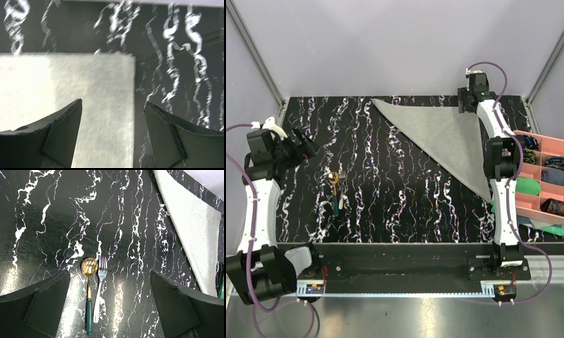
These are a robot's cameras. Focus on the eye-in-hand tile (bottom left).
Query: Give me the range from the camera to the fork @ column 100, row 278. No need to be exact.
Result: Depth: 34 centimetres.
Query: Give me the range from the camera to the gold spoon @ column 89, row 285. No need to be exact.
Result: Depth: 34 centimetres.
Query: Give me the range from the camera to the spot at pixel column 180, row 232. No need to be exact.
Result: Depth: 50 centimetres.
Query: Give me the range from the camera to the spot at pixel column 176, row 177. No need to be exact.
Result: Depth: 52 centimetres.
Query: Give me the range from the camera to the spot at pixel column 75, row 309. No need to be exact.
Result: Depth: 32 centimetres.
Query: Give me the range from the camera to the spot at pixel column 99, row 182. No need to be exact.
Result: Depth: 37 centimetres.
